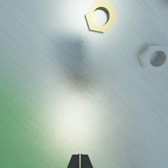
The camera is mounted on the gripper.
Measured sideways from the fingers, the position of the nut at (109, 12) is 26mm right.
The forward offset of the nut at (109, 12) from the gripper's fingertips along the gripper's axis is 50mm.
